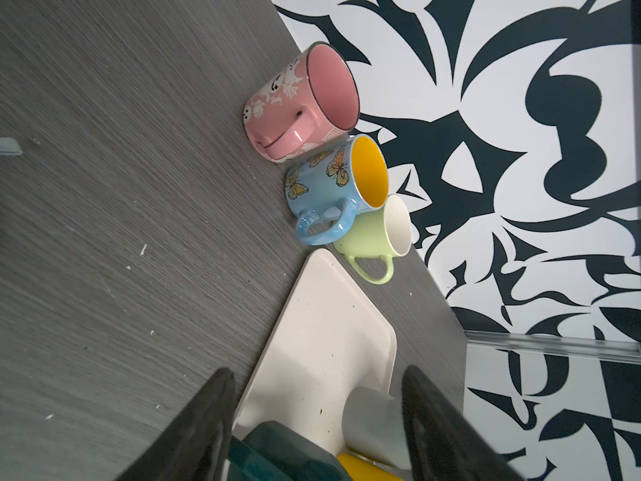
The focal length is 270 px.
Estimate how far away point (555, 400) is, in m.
0.695
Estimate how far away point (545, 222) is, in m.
0.537
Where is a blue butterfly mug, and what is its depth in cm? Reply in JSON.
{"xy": [336, 186], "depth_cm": 30.3}
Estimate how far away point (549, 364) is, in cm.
74.8
